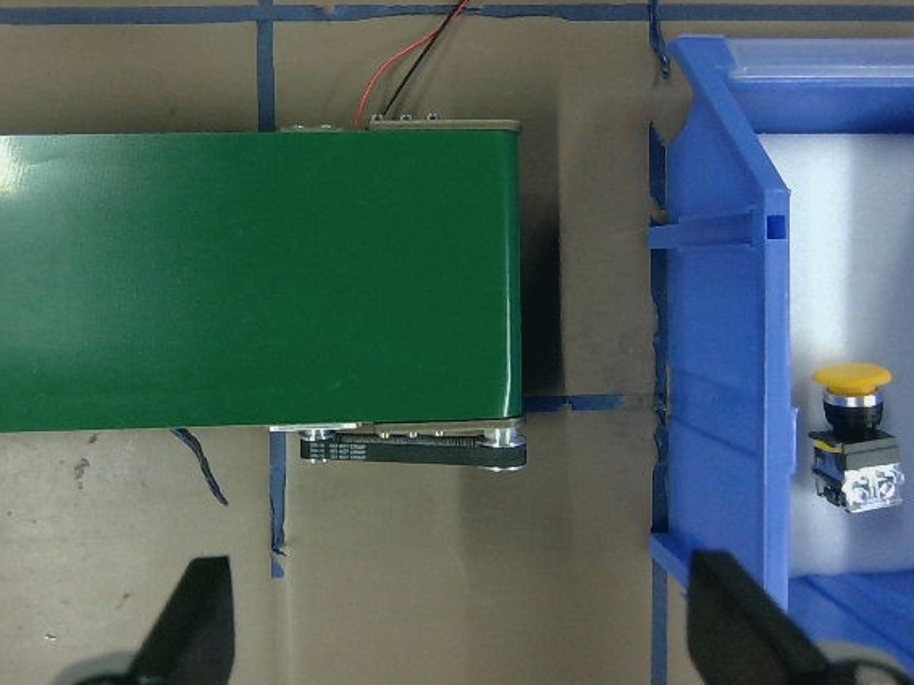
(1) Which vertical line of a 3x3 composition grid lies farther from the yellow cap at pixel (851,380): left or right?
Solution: left
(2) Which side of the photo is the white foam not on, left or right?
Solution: left
